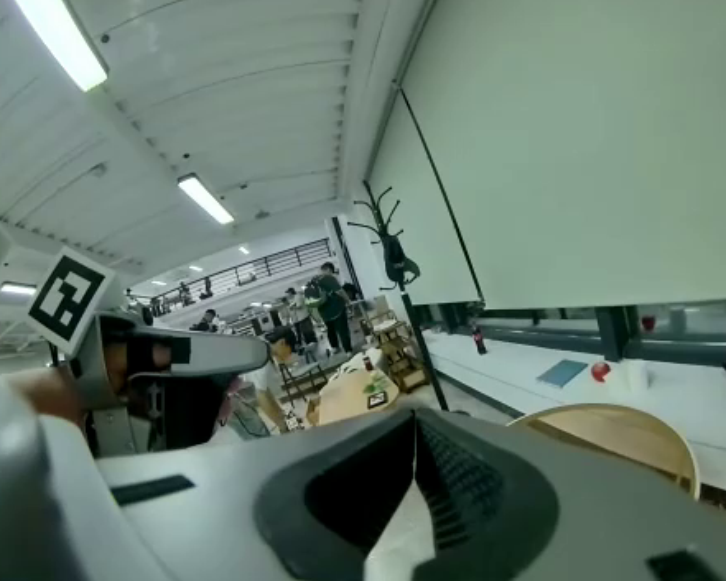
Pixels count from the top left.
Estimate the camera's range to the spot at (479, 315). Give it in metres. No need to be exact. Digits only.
2.3
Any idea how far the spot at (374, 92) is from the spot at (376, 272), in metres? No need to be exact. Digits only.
2.3
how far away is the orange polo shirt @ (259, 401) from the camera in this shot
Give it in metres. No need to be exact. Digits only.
not in the image
